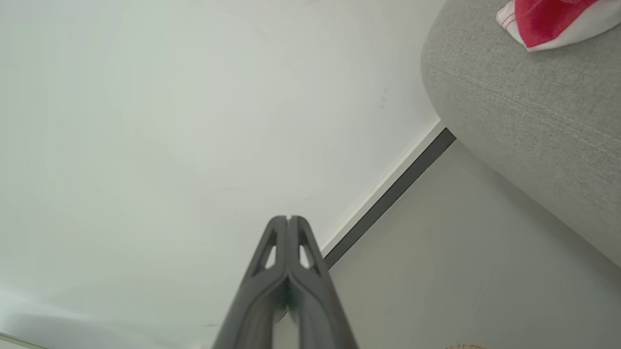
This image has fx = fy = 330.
Q1. how much farther is pixel [326, 243] compared to the seat seen at [587, 132]
A1. Approx. 24.6 in.

Q2. What depth does the camera see pixel [81, 226] at?
A2. Approx. 29.0 in.

Q3. Figure out whether pixel [177, 271] or pixel [81, 138] is nearer the camera.
A3. Pixel [81, 138].

Q4. How far is pixel [395, 341] from me, looking through this camera?
A4. Approx. 24.4 in.

Q5. What's the depth of pixel [350, 18] in this frame?
A5. Approx. 24.1 in.

